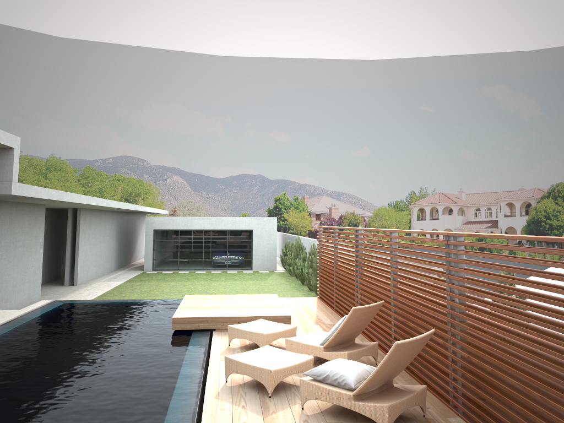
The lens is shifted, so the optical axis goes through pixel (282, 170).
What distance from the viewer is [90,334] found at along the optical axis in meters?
7.98

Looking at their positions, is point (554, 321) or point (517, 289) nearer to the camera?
point (554, 321)

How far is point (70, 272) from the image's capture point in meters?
18.9

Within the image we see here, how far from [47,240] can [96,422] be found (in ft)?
55.6

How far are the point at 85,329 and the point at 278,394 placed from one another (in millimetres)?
4560

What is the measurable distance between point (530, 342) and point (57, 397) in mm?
4602

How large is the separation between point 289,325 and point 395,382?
2.07 meters

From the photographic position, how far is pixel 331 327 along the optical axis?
28.0 feet

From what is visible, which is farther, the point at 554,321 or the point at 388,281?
the point at 388,281

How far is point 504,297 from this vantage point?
159 inches

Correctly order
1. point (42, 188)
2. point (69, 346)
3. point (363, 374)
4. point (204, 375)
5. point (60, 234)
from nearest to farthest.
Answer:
1. point (363, 374)
2. point (204, 375)
3. point (69, 346)
4. point (42, 188)
5. point (60, 234)

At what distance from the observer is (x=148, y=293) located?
16.7 metres

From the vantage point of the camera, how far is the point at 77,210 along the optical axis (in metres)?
19.0

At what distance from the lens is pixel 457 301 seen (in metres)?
4.76

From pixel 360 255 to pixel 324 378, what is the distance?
11.8 feet

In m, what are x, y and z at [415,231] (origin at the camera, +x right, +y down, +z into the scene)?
(1.58, 0.72, 5.77)

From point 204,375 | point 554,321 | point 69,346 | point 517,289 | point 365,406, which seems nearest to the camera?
point 554,321

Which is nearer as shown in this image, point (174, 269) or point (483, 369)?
point (483, 369)

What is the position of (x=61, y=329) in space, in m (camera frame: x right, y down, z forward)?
(-3.77, 2.72, 8.31)

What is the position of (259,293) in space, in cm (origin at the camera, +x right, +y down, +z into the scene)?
(-78, 427, 1694)

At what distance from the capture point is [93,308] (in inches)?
406

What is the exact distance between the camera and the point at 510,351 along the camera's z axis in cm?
395

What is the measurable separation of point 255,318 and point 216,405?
3.39 metres
